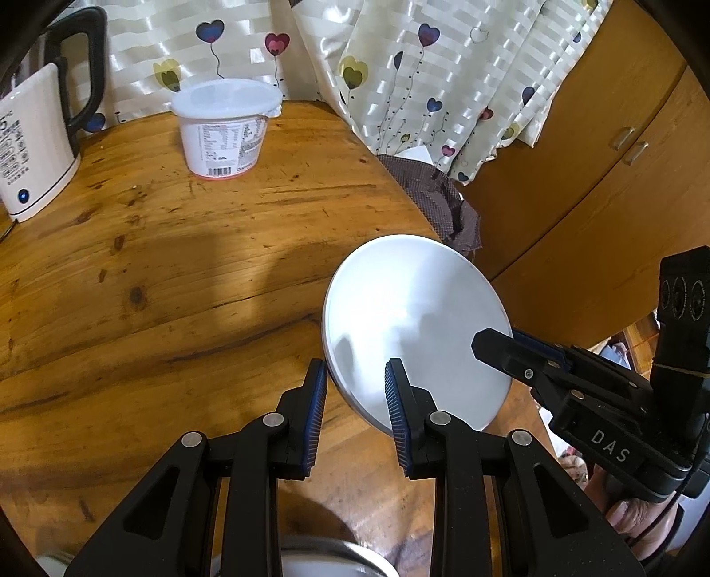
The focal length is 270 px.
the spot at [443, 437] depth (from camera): 6.9 cm.
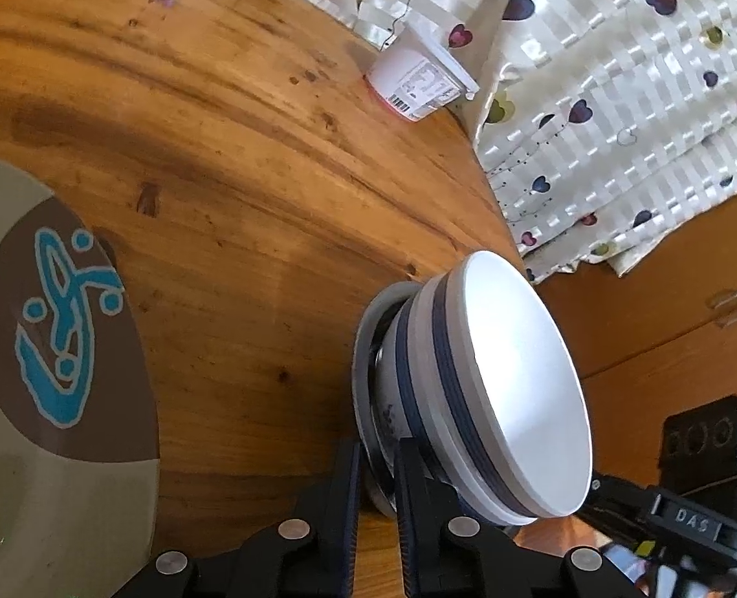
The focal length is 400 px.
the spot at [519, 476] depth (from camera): 10.5 cm.
